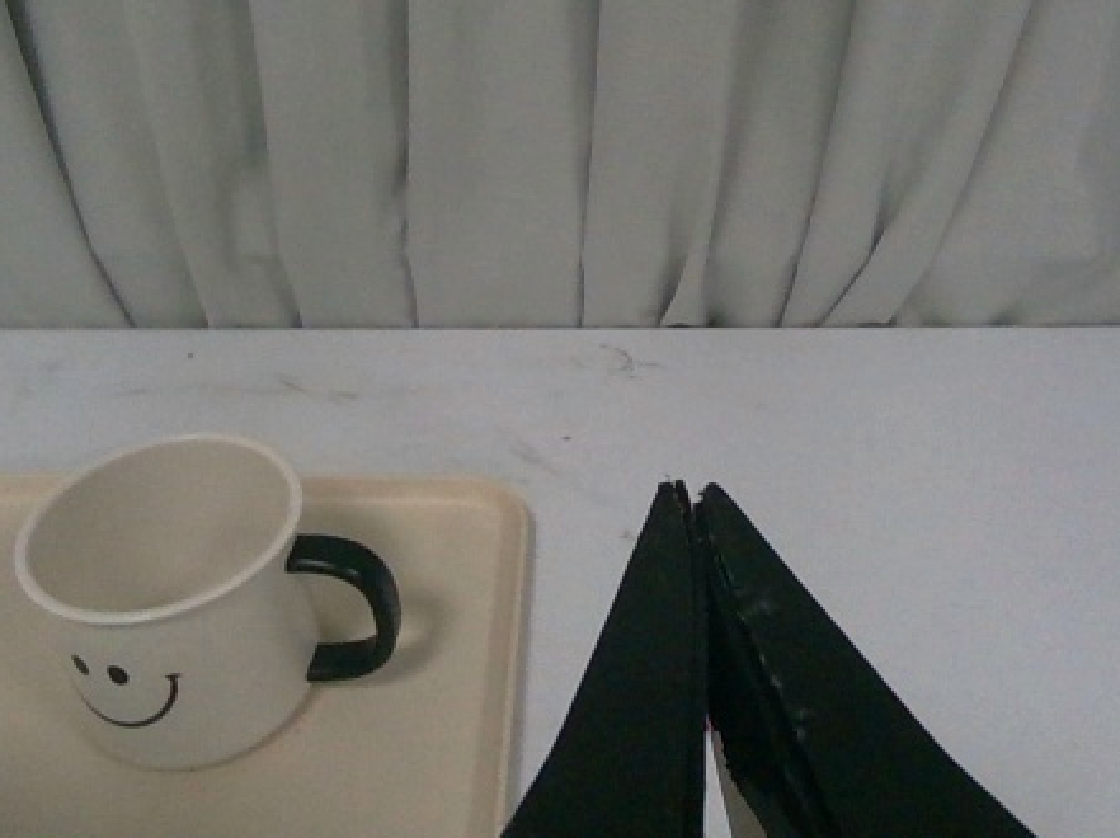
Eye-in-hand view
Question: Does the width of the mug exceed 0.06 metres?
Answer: yes

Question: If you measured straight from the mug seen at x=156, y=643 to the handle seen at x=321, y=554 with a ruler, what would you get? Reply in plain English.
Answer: Roughly 0.058 metres.

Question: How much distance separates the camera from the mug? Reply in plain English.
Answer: It's roughly 0.315 metres from the lens.

